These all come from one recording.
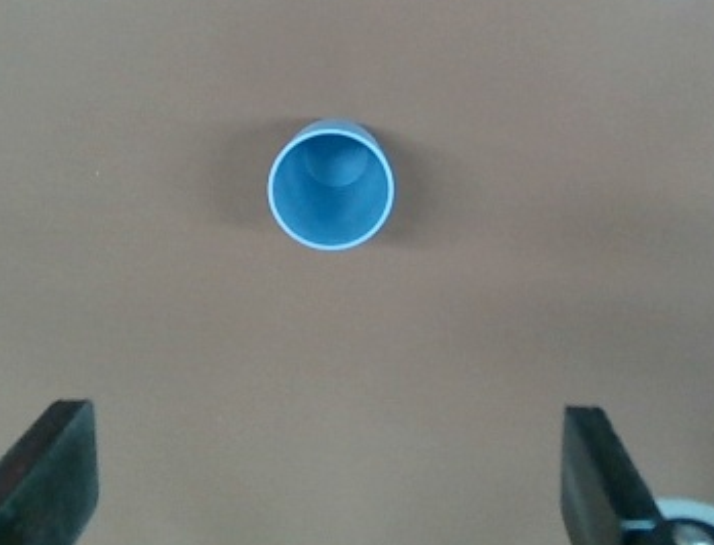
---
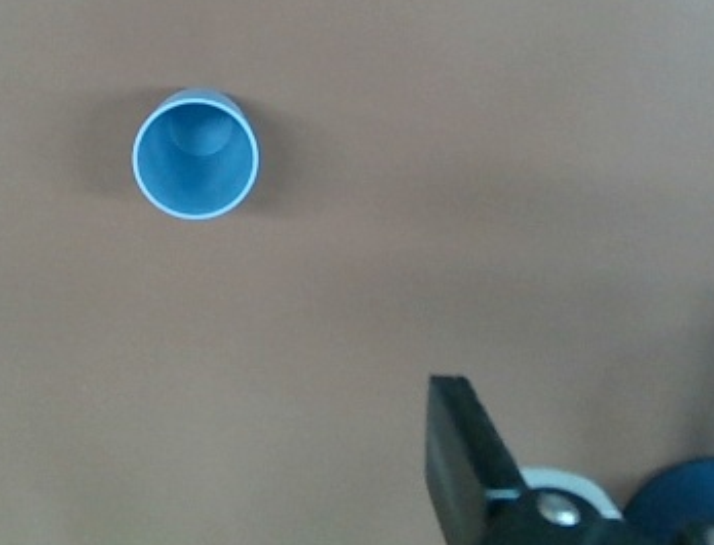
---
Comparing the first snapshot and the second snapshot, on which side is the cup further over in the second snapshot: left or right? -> left
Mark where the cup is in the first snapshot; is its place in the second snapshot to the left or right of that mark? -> left
